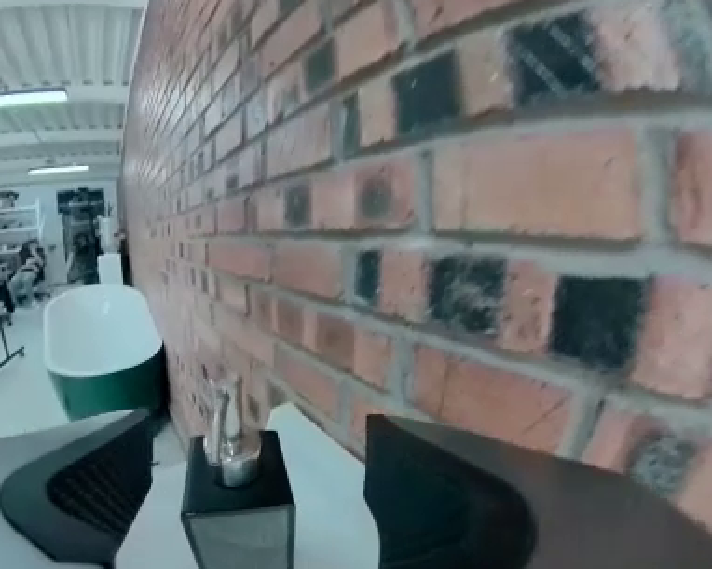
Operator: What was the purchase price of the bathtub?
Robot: The photo cannot show that.
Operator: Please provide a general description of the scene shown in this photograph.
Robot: The view runs alongside a wall of reddish bricks with dark patches, which fills much of the right side. Two dark gripper jaws extend from the bottom edge, with a dark-topped container bearing a metallic fitting between them. In the background on the left are a bathtub with a green exterior, shelving and ceiling lights.
Operator: From where the camera sits, does pixel (517,256) lie nearer than pixel (84,357)? Return a boolean.
Robot: true
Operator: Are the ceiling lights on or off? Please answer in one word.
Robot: On
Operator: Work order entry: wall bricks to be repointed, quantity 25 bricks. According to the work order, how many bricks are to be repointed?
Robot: 25 bricks
Operator: Pixel (82,174) and pixel (492,148): which of them is farther from the lens? Use a full sentence.
Robot: Of pixel (82,174) and pixel (492,148), the one farther from the camera is pixel (82,174).
Operator: Seen from the camera, which is farther off, pixel (392,219) or the brick wall at (509,146)? Use a full sentence.
Robot: Of pixel (392,219) and the brick wall at (509,146), the more distant from the viewpoint is pixel (392,219).
